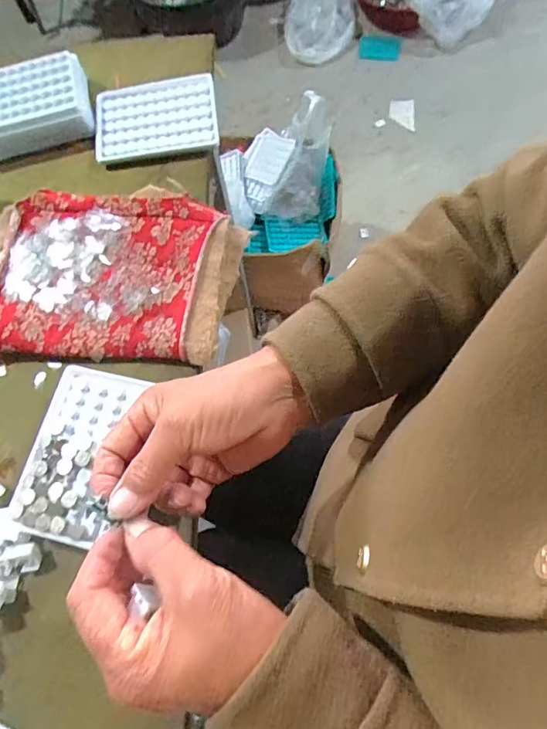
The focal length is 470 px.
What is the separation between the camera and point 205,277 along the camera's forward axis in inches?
16.77

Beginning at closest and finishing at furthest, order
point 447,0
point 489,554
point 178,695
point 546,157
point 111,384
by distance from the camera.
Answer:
point 489,554, point 178,695, point 546,157, point 111,384, point 447,0

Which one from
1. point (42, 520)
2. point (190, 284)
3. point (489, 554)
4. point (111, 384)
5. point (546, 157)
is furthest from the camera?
point (190, 284)

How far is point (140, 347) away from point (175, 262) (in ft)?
0.284

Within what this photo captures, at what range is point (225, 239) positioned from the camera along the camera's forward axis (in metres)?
0.442

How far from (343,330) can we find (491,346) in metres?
0.099

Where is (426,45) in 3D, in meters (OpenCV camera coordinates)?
(0.491, -1.024, 1.495)

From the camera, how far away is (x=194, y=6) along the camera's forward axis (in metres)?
1.374

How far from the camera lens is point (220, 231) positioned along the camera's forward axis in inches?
17.36

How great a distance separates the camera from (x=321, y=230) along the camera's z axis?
100.6 centimetres

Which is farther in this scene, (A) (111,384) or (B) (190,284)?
(B) (190,284)

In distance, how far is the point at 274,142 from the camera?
0.936 meters

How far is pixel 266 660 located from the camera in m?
0.211

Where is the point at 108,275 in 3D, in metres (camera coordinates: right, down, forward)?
(-0.153, -0.083, 0.434)

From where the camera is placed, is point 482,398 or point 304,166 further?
point 304,166

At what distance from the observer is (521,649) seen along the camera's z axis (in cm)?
18.4

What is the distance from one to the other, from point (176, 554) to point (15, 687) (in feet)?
0.709

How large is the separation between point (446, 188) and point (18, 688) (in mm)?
1579

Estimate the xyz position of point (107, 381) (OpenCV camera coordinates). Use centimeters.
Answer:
(-13.5, 1.4, 38.0)

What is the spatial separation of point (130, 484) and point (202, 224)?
0.272 metres

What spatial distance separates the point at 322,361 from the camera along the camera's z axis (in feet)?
0.898

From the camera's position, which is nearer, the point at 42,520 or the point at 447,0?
the point at 42,520
